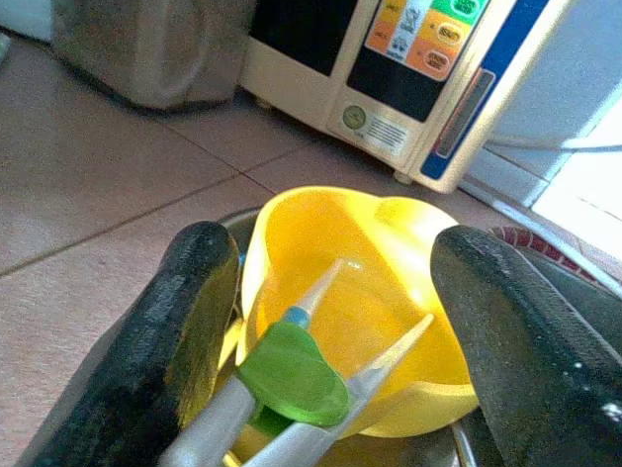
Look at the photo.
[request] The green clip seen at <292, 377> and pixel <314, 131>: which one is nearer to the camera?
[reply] The green clip seen at <292, 377>
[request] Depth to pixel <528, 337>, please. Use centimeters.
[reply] 6.6 centimeters
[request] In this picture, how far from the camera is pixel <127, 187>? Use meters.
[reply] 0.226 meters
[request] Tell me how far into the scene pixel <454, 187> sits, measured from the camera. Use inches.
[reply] 12.9 inches
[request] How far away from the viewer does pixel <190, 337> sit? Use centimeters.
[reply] 6.6 centimeters
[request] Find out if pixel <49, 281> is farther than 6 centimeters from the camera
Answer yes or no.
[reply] Yes
